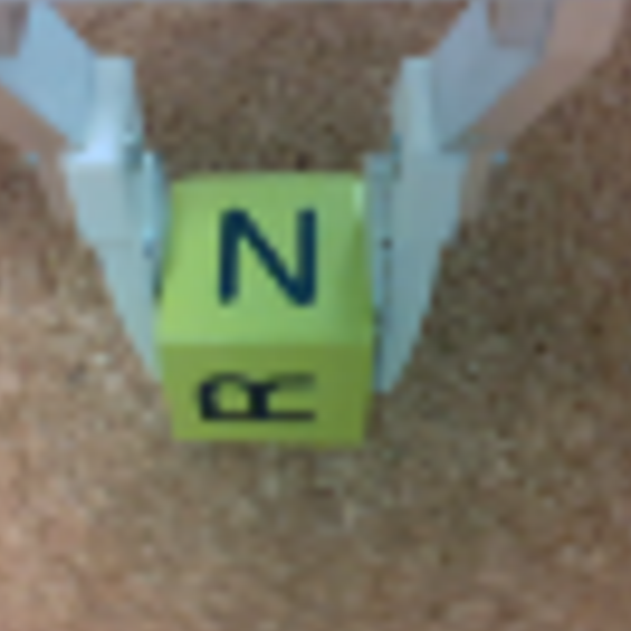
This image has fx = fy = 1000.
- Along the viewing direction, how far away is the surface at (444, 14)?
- Maybe 26.4 centimetres.
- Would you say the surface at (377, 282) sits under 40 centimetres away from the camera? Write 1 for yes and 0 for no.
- 1
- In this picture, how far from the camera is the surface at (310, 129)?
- Roughly 24.6 centimetres from the viewpoint.
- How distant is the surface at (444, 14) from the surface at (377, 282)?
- It comes to 12.0 centimetres.
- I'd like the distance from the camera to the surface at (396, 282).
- Looks like 16.9 centimetres.
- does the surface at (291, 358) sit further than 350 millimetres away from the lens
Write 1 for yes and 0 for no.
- 0
